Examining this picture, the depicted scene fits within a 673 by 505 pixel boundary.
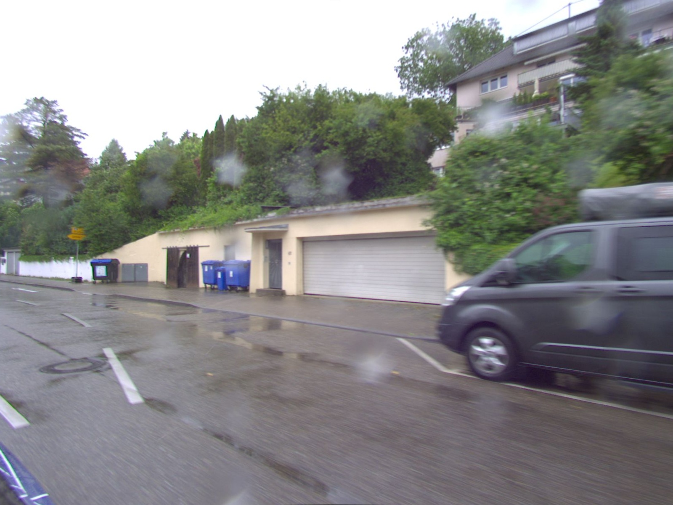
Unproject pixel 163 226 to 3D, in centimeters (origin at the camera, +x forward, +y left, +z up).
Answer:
(2764, 1135, 167)

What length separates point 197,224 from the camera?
23.1 meters

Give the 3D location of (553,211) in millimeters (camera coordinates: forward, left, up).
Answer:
(9164, -4753, 866)

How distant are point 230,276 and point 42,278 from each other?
79.1ft

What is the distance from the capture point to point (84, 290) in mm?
25149

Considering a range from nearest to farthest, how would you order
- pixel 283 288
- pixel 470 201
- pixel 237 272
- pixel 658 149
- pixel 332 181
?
pixel 658 149
pixel 470 201
pixel 283 288
pixel 237 272
pixel 332 181

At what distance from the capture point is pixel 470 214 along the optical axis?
977cm

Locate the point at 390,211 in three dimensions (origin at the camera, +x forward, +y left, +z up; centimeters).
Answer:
(1276, -163, 122)

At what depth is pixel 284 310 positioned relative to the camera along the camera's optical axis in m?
13.9

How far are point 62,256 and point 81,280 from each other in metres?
4.28

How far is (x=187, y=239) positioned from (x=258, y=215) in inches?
267

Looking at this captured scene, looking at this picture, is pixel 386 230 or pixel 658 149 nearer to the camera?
pixel 658 149

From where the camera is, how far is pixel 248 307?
15047 millimetres

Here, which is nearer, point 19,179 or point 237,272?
point 237,272

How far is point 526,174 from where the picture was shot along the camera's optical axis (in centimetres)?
1006

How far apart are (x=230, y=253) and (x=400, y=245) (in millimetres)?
9568

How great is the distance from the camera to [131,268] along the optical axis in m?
26.1

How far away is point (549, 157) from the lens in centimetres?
1025

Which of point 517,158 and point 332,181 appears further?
point 332,181

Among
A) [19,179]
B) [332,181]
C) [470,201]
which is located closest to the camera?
[470,201]

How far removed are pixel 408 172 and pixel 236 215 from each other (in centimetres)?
1026

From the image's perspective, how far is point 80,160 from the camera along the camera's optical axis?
50.3 meters

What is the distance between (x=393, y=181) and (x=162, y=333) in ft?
54.0
